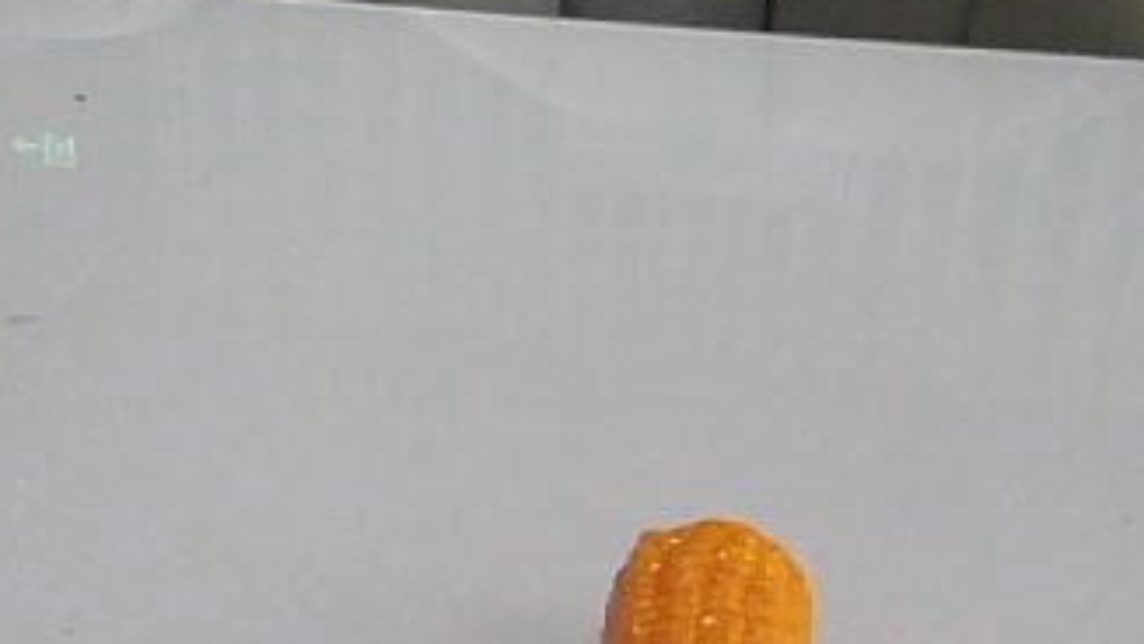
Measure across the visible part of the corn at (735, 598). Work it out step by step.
Physical span ≈ 4.4 cm
Endpoints: (615, 585), (813, 607)
Span in the image = √((813 - 615)² + (607 - 585)²) = 199 px
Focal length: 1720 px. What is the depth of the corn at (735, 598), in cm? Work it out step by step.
Depth = focal length × physical span / span in the image = 1720 × 4.4 / 199 = 38.0 cm
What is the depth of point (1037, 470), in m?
0.508
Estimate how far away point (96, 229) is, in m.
0.637
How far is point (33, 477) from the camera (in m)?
0.484
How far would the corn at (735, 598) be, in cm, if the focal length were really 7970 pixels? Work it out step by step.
Depth = focal length × physical span / span in the image = 7970 × 4.4 / 199 = 176.2 cm
